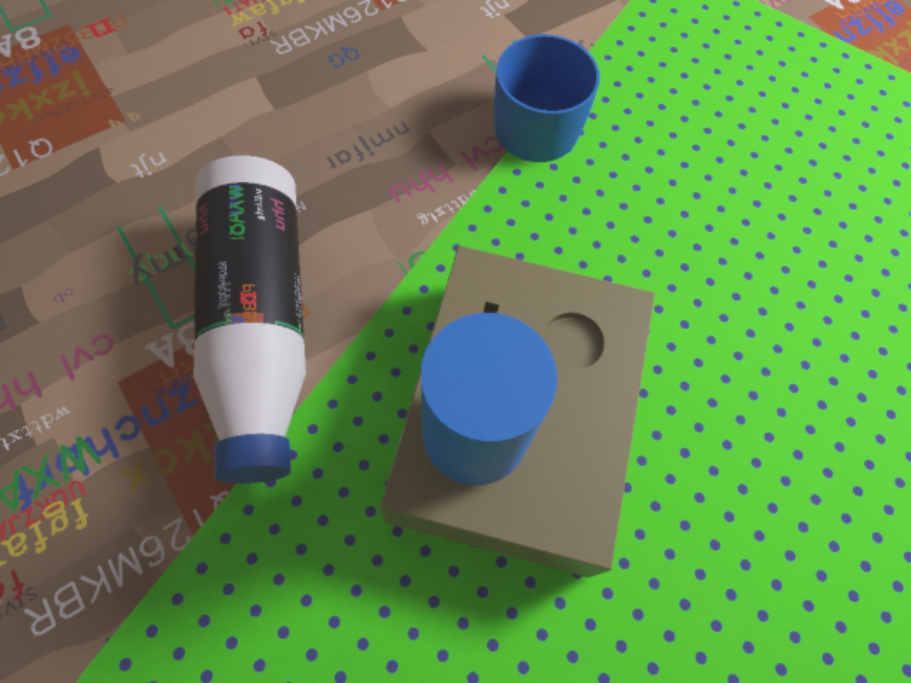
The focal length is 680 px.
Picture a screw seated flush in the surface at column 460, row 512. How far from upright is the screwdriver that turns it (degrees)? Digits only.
0
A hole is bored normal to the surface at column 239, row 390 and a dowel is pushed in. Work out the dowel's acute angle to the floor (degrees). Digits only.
70
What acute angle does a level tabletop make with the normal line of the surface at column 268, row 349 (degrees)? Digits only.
59
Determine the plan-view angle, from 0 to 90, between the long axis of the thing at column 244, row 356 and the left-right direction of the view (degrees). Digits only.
82
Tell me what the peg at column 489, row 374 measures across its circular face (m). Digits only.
0.042
